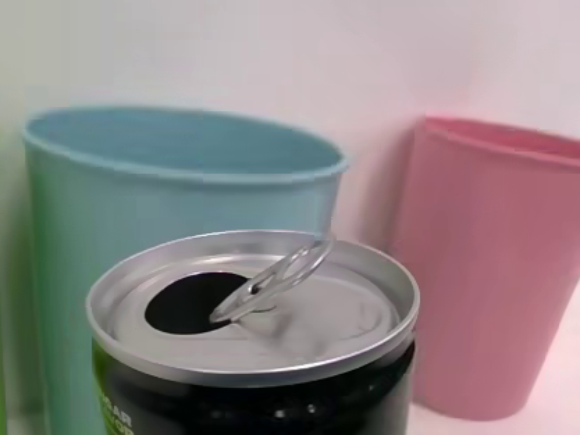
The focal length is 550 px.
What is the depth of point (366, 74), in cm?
43.2
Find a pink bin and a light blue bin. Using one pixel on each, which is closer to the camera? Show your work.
Pink bin: pixel (495, 242), depth ≈ 39.5 cm
Light blue bin: pixel (92, 189), depth ≈ 21.7 cm
Comparison: 21.7 < 39.5
Answer: light blue bin
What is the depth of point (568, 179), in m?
0.368
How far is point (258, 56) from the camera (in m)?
0.380
